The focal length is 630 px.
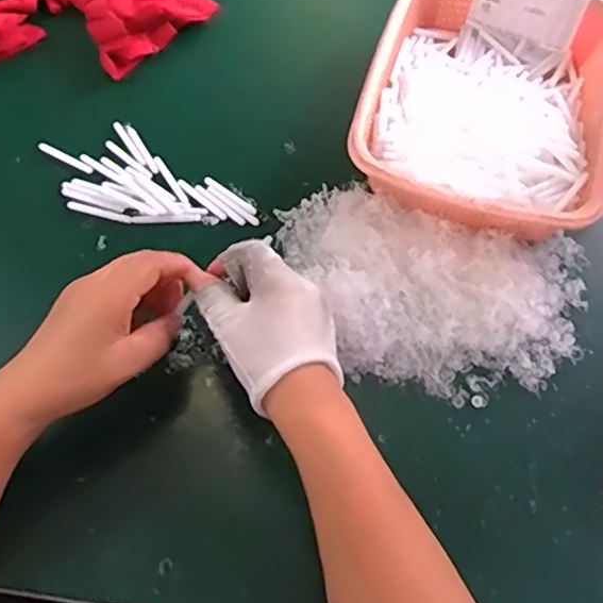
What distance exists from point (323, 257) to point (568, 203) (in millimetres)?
208

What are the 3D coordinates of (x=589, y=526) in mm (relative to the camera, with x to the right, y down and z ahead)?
(204, 159, 457)

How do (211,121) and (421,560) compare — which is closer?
(421,560)

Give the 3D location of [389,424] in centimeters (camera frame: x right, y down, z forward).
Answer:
(6.8, 9.3, 49.2)

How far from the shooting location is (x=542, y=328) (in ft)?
1.677

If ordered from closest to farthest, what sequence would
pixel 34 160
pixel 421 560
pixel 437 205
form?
pixel 421 560
pixel 437 205
pixel 34 160

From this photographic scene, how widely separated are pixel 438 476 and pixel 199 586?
182mm

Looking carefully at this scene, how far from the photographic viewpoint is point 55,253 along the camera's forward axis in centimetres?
54.5

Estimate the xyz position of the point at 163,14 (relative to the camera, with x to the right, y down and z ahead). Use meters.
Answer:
(-0.142, -0.295, 0.632)

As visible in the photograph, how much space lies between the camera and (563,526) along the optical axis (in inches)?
18.09

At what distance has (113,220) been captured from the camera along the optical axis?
0.554 m

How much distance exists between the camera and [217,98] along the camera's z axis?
69.2 cm

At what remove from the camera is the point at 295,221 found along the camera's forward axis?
1.805 feet

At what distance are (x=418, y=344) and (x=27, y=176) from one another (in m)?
0.378

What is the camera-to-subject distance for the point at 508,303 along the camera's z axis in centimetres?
50.0

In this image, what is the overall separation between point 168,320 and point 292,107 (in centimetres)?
36.5

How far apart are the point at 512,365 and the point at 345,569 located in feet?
0.675

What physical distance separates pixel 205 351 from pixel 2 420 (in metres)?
0.154

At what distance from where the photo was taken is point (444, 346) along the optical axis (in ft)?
1.641

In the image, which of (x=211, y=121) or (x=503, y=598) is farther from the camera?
(x=211, y=121)

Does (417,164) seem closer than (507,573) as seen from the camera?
No

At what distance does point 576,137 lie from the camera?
55.8 cm

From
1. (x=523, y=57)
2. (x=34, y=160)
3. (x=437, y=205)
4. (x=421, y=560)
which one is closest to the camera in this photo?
(x=421, y=560)
